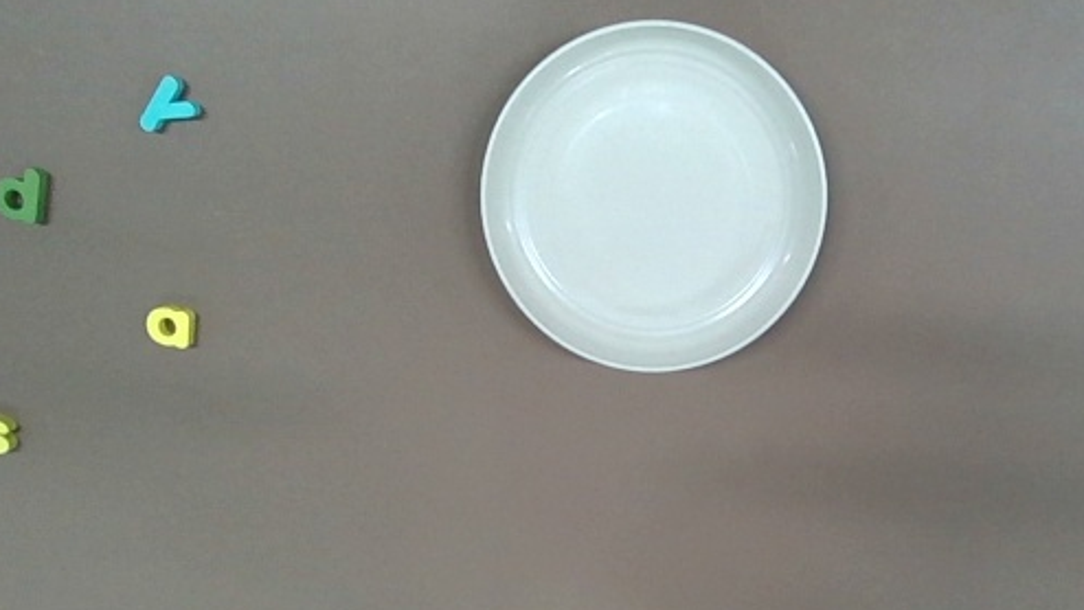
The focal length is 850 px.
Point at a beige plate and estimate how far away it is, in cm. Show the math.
Location: (655, 196)
Edges: (530, 72), (777, 319)
Apparent span = sqrt((777 - 530)^2 + (319 - 72)^2) = 349 px
True span ≈ 19.8 cm
Depth = focal length * true span / apparent span = 850 * 19.8 / 349 = 48.2 cm
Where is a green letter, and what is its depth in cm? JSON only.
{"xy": [23, 196], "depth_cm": 48.7}
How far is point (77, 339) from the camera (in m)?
0.525
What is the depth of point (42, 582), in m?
0.582
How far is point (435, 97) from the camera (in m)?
0.484
